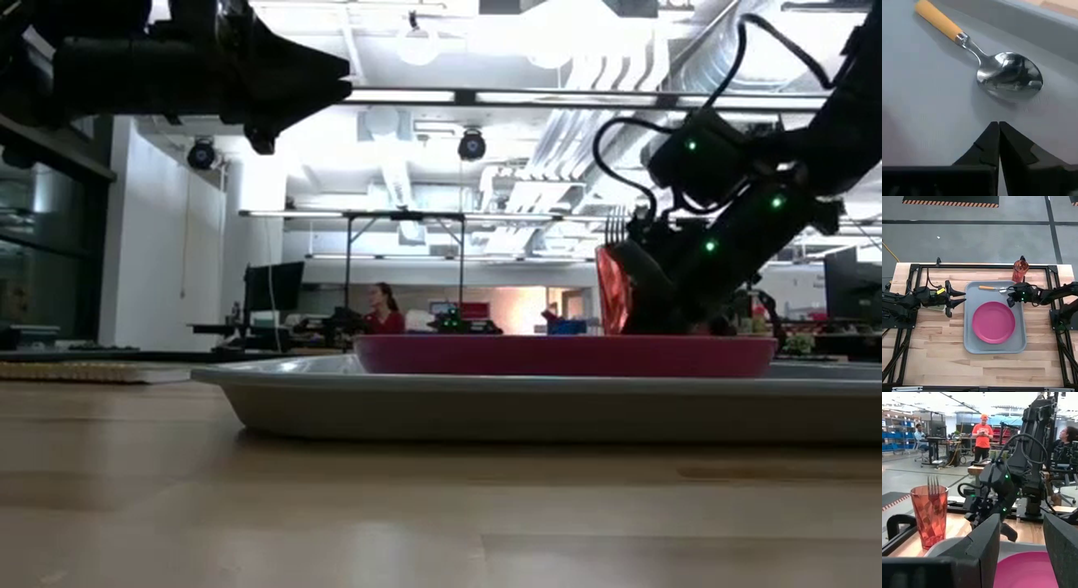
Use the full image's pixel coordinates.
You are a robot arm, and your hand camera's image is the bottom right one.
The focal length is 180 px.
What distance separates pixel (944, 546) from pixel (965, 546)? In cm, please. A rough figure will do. 44
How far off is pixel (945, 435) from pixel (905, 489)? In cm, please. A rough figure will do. 233
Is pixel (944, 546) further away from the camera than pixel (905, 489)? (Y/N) N.
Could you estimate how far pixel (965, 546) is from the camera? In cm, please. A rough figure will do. 7
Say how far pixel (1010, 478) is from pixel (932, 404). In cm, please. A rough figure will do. 565
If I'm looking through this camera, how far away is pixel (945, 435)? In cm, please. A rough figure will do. 543
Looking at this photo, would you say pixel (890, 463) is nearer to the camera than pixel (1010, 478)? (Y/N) N.
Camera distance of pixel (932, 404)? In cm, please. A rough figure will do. 533
